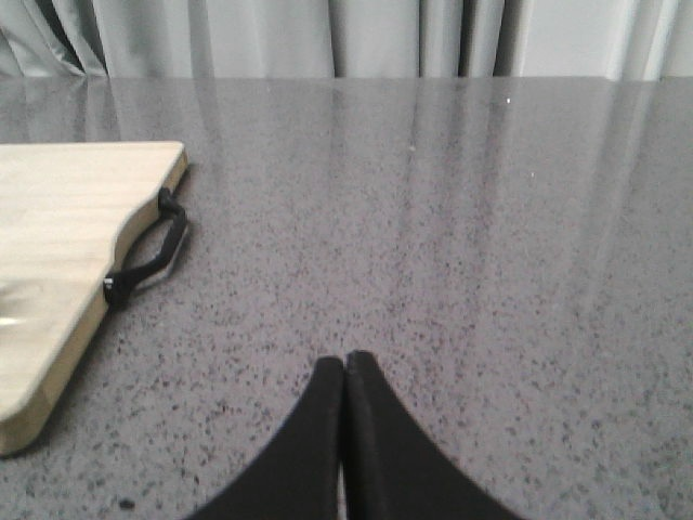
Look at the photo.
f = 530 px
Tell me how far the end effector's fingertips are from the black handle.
17.1 centimeters

